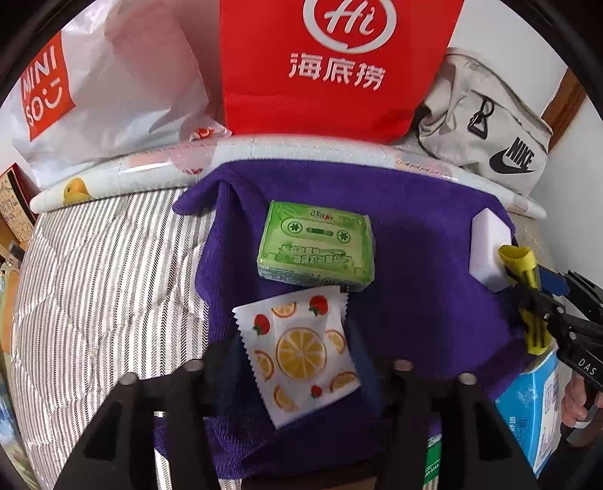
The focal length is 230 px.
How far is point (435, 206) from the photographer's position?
0.670ft

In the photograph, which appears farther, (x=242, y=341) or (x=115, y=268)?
(x=115, y=268)

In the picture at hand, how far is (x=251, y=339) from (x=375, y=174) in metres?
0.163

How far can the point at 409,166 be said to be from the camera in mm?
195

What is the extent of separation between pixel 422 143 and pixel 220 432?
39.0 cm

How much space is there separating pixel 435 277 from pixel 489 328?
87 millimetres

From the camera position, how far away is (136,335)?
0.133 meters

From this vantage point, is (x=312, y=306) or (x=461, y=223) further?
(x=461, y=223)

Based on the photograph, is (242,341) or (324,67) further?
(324,67)

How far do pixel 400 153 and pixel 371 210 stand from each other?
2.95 inches

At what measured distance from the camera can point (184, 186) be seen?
7.53 inches

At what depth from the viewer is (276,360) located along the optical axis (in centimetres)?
10.7

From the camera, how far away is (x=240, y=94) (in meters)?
0.185

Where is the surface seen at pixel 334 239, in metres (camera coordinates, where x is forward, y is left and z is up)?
(0.148, -0.024, 0.015)

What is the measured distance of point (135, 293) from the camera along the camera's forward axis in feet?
0.477

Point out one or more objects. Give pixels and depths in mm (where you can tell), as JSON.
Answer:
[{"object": "fruit-print packet", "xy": [300, 352], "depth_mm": 110}, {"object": "red paper bag", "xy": [332, 64], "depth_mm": 159}, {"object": "green tissue pack", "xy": [317, 245], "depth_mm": 144}, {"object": "purple towel", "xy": [415, 234], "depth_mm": 198}, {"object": "white plastic bag", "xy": [113, 87]}, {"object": "striped mattress", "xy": [98, 279], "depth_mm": 143}]

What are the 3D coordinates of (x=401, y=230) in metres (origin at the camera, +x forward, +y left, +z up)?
(0.197, -0.096, 0.029)

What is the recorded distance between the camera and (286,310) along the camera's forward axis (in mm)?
116
